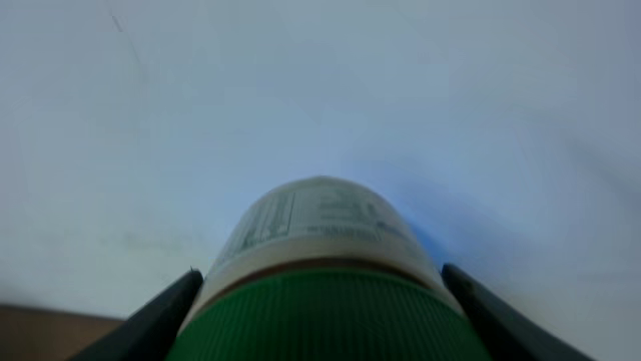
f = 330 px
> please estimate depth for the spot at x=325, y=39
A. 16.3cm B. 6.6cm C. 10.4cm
A
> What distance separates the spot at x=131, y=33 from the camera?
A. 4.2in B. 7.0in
B
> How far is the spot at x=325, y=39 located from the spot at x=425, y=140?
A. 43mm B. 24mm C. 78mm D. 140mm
C
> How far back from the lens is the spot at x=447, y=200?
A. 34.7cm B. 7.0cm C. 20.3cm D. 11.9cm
C
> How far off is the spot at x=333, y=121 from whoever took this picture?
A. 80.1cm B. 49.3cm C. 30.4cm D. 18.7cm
D
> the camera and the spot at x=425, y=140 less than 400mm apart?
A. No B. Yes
B
